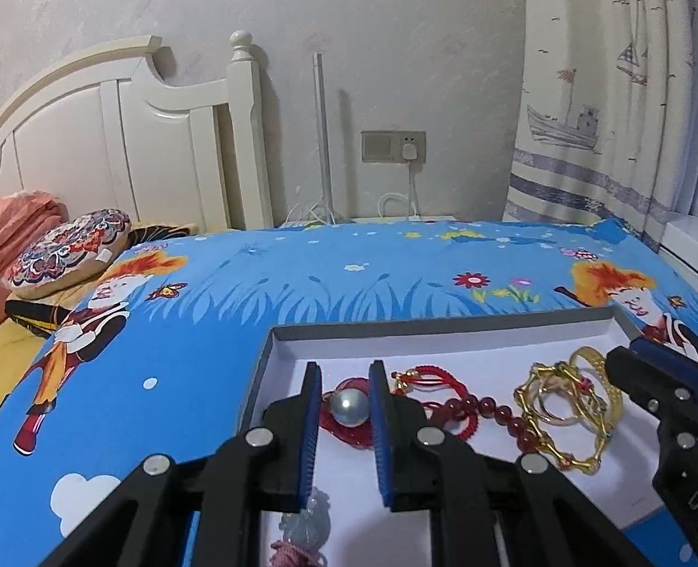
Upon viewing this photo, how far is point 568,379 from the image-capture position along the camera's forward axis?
0.560 ft

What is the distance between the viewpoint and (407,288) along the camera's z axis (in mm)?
333

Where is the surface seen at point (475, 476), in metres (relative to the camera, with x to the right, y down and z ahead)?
(0.028, 0.042, 0.062)

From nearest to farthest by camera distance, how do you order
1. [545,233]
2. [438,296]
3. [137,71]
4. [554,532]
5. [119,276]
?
[554,532], [438,296], [119,276], [545,233], [137,71]

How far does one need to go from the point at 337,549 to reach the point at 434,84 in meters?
0.957

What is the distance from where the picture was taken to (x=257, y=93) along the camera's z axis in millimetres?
763

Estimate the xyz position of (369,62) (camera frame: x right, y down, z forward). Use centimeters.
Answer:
(5.4, -57.9, 75.5)

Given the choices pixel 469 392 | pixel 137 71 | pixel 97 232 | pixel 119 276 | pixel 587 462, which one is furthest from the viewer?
pixel 137 71

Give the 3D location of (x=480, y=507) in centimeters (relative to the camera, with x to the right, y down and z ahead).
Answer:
(2.6, 4.4, 5.3)

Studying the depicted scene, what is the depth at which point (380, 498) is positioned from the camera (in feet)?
0.495

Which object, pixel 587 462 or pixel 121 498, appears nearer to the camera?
pixel 121 498

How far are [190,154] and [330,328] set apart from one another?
2.751 feet

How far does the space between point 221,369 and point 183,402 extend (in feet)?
0.137

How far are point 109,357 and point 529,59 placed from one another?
0.880 m

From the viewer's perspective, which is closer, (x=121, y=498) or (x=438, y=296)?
(x=121, y=498)

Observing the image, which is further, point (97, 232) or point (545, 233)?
point (97, 232)

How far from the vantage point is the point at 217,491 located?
5.6 cm

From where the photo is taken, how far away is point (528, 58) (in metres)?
0.547

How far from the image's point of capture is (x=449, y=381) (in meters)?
0.214

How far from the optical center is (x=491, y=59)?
2.388 ft

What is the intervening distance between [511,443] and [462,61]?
92.2 cm

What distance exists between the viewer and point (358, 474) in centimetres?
16.4

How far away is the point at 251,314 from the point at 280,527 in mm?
204
